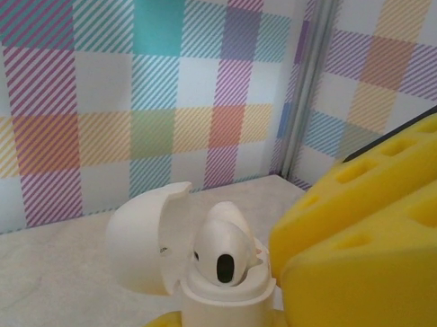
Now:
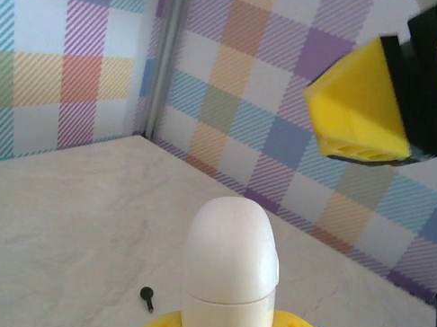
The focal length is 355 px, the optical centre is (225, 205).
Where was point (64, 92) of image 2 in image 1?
[212, 139]
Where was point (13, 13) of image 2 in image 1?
[177, 77]
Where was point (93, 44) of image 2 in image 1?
[238, 94]
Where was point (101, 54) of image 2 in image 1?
[244, 102]
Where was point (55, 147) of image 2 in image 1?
[202, 187]
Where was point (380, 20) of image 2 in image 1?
out of view
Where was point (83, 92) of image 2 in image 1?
[227, 138]
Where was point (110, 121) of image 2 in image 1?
[249, 162]
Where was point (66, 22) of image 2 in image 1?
[217, 78]
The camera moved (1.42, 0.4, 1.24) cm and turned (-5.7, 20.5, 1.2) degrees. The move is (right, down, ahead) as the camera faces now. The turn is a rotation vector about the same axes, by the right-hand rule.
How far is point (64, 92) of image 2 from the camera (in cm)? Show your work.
Same point in image 1: (212, 139)
Lens distortion: small
Corrected for the turn = (212, 139) rotated by (5.7, -20.5, -1.2) degrees = (73, 96)
Parallax in x = 73 - 64 = 9 px, too small to triangulate
Depth ~ 64.4 cm
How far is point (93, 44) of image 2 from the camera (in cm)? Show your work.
Same point in image 1: (238, 94)
Lens distortion: small
Corrected for the turn = (238, 94) rotated by (5.7, -20.5, -1.2) degrees = (102, 47)
Parallax in x = 102 - 93 = 9 px, too small to triangulate
Depth ~ 64.8 cm
